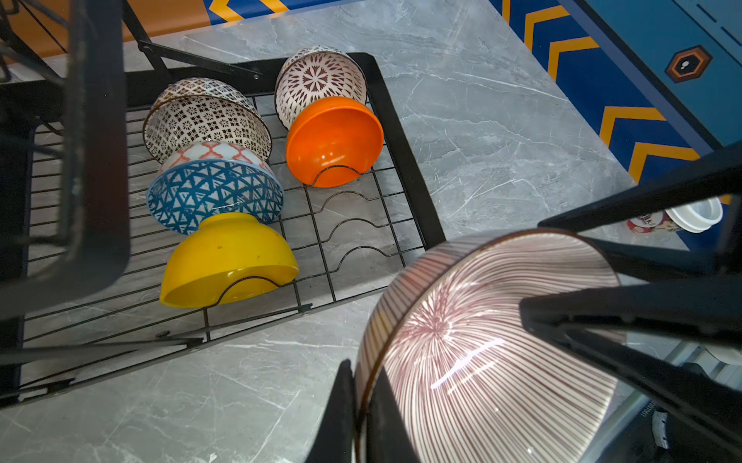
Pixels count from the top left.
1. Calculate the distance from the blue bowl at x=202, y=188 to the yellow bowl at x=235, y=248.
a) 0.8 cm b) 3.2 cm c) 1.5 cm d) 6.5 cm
d
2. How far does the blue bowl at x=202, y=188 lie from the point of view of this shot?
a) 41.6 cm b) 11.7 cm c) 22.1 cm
c
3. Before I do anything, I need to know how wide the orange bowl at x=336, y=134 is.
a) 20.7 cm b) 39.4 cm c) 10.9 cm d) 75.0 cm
c
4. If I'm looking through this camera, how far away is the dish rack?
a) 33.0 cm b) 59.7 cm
a
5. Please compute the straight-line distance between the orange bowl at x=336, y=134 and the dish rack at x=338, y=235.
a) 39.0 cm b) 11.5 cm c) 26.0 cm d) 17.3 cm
b
